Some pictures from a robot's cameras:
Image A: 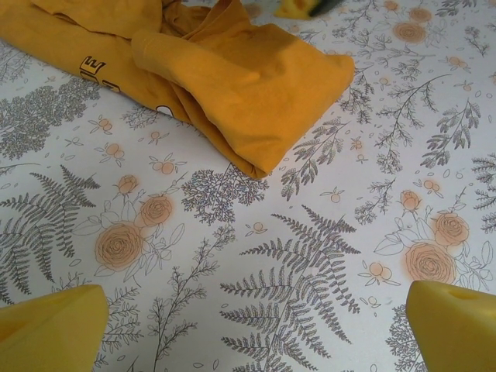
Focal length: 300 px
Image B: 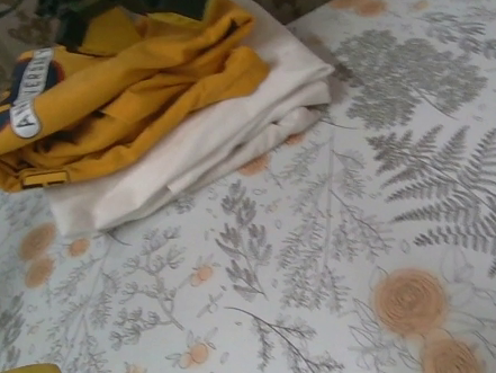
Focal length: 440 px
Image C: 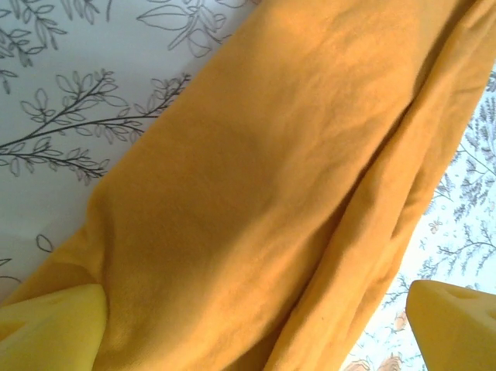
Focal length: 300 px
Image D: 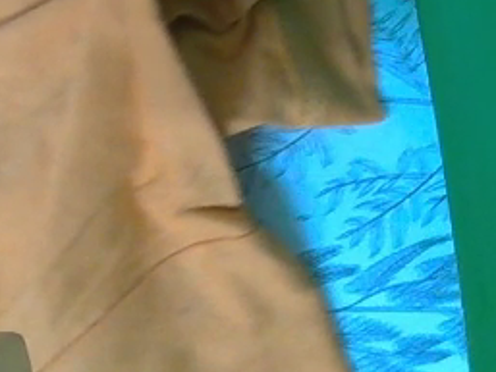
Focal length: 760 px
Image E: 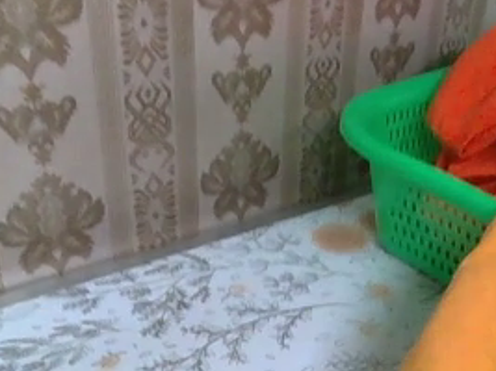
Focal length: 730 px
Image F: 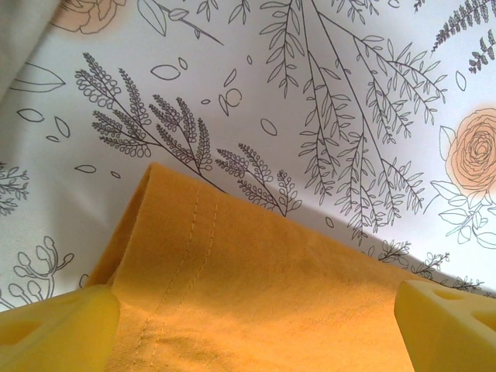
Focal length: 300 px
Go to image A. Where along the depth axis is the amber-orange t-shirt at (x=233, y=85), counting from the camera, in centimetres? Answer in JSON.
{"value_cm": 26.4}
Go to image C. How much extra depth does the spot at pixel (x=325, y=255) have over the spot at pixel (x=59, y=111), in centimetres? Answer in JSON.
{"value_cm": 4.9}
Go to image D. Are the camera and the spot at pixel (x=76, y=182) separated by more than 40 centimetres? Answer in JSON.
{"value": false}
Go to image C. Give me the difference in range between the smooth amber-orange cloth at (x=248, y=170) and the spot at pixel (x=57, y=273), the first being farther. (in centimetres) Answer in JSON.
{"value_cm": 2.5}
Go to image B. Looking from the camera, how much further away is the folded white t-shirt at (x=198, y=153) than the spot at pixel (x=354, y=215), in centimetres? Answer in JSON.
{"value_cm": 5.7}
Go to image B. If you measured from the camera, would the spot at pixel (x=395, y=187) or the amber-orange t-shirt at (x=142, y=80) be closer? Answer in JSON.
{"value": "spot at pixel (x=395, y=187)"}
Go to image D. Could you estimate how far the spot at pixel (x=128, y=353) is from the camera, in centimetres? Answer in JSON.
{"value_cm": 20.8}
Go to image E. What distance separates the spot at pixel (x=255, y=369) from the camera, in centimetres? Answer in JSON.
{"value_cm": 40.6}
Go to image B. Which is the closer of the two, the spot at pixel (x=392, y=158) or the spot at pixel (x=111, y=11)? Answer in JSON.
{"value": "spot at pixel (x=392, y=158)"}
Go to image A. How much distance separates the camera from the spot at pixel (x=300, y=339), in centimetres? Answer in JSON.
{"value_cm": 21.5}
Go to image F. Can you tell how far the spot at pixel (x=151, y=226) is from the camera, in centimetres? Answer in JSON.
{"value_cm": 8.2}
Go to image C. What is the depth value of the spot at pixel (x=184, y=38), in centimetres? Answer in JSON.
{"value_cm": 10.6}
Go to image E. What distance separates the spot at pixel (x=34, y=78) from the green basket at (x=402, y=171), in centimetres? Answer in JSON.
{"value_cm": 22.0}
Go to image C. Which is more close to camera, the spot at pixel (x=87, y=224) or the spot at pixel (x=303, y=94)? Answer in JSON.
{"value": "spot at pixel (x=87, y=224)"}
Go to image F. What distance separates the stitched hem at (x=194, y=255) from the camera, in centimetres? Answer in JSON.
{"value_cm": 8.6}
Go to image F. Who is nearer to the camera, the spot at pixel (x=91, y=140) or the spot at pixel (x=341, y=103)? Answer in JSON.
{"value": "spot at pixel (x=91, y=140)"}
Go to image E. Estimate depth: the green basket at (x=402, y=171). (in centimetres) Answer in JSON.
{"value_cm": 42.9}
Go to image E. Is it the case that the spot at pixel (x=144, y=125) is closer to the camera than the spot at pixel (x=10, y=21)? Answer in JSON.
{"value": false}
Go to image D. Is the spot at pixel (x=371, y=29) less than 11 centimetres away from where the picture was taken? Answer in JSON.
{"value": false}
